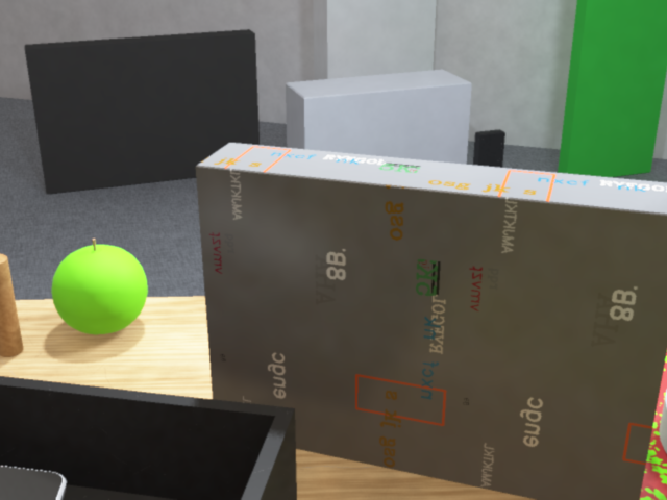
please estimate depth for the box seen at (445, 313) ~50.0 cm.
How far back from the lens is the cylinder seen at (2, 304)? ~66.5 cm.
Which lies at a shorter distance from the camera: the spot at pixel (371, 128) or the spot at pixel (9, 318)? The spot at pixel (9, 318).
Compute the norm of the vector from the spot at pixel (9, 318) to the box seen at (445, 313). ~37.0 cm.
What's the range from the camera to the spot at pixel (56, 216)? ~279.6 cm.
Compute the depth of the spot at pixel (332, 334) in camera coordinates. ~53.1 cm.
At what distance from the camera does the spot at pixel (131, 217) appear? ~278.5 cm.
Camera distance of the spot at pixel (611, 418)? ~49.4 cm.
